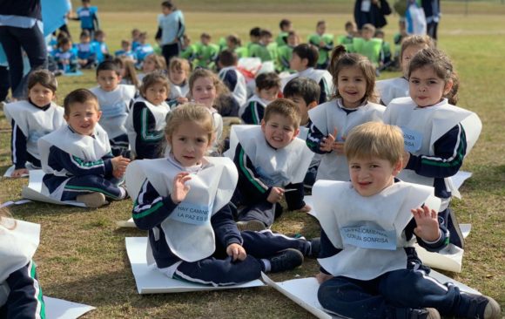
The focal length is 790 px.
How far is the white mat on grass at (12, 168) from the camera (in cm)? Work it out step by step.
Edges: (3, 175), (40, 168)
Physical size ≈ 35.8 cm
Size in the image = sqrt((40 - 3)^2 + (175 - 168)^2) = 38 px
Distance from the camera = focal length * physical size / size in the image = 790 * 35.8 / 38 = 744.3 cm
